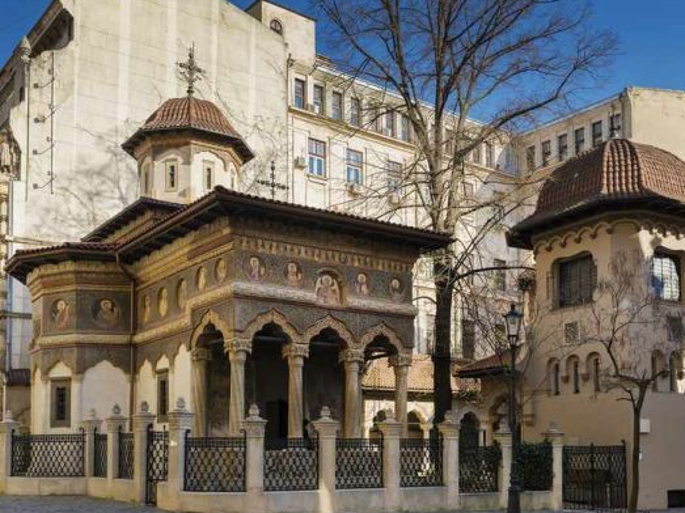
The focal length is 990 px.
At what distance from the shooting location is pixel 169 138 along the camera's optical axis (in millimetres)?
32895

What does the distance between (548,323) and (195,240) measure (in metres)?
10.3

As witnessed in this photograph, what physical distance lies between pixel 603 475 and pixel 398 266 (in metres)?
7.23

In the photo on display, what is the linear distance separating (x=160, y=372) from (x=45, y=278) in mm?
4889

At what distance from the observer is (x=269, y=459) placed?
64.2 ft

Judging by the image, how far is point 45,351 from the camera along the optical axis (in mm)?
28316

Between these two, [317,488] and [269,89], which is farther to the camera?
[269,89]

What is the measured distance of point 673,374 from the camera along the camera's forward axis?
84.3 feet

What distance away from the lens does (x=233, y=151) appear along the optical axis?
3392cm

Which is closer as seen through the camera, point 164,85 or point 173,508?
point 173,508

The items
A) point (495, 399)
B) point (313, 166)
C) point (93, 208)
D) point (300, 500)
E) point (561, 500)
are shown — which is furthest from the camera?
point (313, 166)

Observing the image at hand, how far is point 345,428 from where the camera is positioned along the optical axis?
990 inches

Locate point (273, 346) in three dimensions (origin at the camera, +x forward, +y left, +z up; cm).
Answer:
(2728, 191, -246)

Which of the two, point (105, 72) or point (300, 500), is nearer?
point (300, 500)

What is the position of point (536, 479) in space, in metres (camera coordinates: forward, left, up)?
(22.84, -4.46, -5.14)

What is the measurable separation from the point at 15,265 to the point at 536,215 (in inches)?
593

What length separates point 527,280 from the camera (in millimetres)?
32296

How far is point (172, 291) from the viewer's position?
1008 inches

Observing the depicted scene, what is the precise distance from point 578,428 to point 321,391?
7.02 m

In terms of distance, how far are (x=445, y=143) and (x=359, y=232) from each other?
11.8ft

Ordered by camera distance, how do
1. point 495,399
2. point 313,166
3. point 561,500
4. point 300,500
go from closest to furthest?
point 300,500 → point 561,500 → point 495,399 → point 313,166

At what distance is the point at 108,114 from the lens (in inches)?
1507

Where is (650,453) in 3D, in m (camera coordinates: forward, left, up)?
(24.72, -7.66, -4.91)
